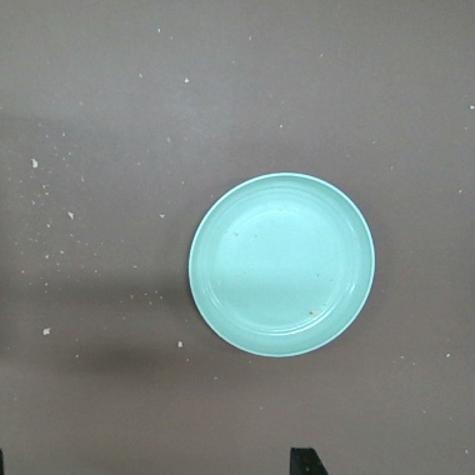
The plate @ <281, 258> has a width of 0.199 meters.
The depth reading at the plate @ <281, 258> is 0.530 meters.
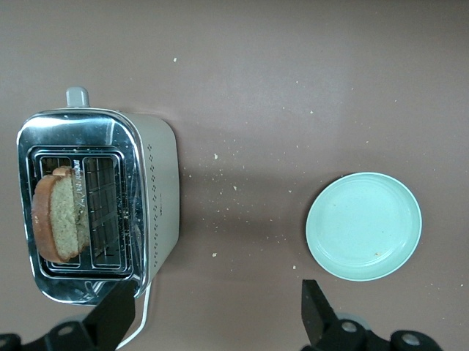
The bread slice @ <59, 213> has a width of 0.061 meters.
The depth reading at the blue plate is 0.506 meters.
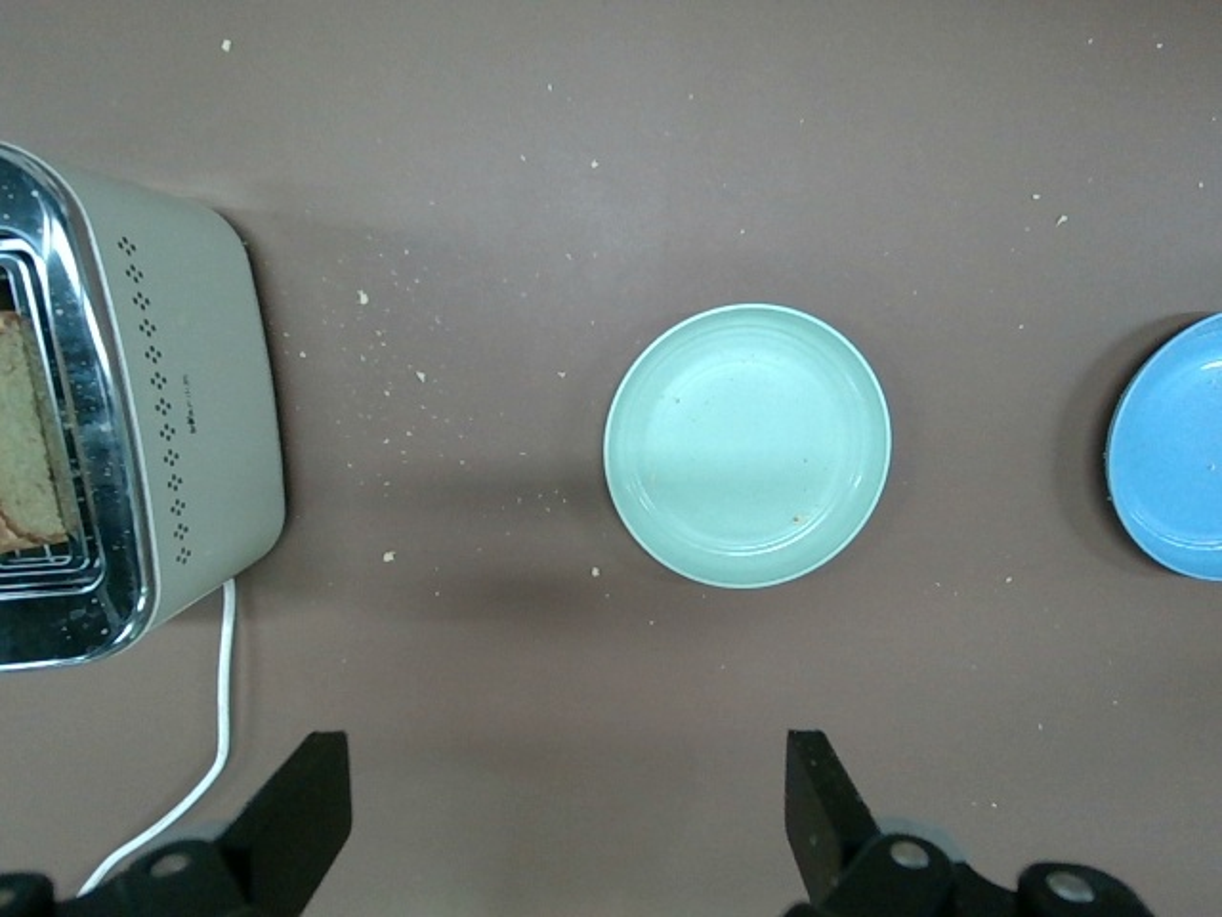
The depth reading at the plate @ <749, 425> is 0.524 meters.
